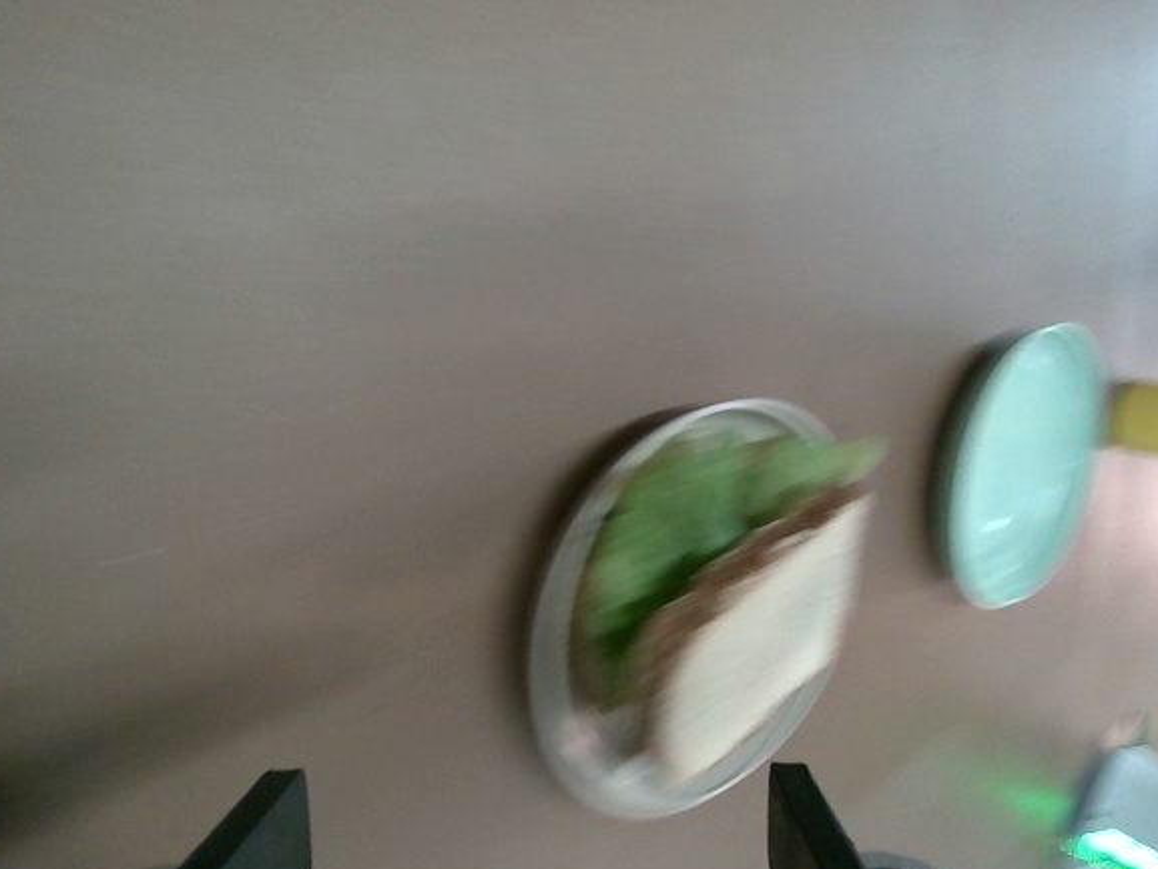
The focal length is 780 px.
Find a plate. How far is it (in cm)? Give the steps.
Location: (1024, 430)
Opposite edges: (978, 604), (1053, 325)
Span in pixels = √((1053 - 978)² + (604 - 325)²) = 289 px
Physical span ≈ 19.4 cm
Distance from the camera = focal length · physical span / span in pixels = 780 · 19.4 / 289 = 52.4 cm
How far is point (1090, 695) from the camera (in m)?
0.777
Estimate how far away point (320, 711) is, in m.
0.279
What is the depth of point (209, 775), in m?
0.259
